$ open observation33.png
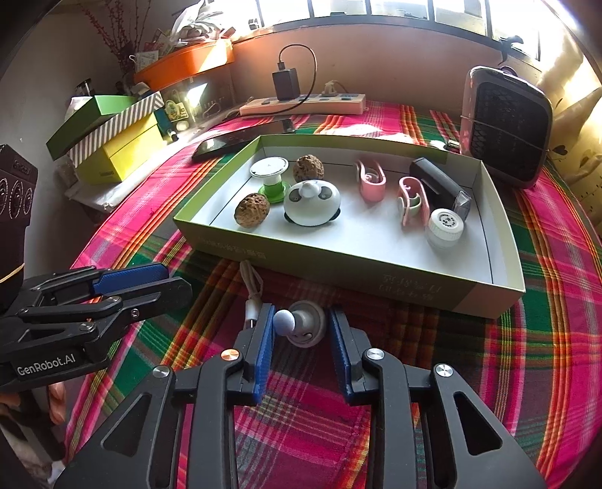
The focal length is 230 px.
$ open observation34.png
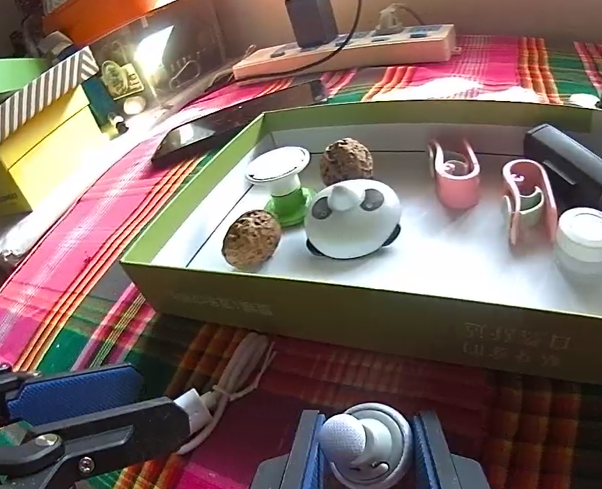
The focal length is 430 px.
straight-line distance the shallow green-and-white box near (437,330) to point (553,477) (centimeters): 6.0
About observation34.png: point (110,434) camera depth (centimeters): 11.1
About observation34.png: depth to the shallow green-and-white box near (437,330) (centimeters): 12.7
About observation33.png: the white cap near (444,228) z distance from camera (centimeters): 13.6
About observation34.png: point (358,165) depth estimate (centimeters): 21.7
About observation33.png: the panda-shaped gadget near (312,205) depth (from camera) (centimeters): 17.3
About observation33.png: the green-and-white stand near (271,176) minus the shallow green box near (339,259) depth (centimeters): 6.3
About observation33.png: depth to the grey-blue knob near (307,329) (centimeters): 10.5
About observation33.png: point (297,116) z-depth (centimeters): 38.1
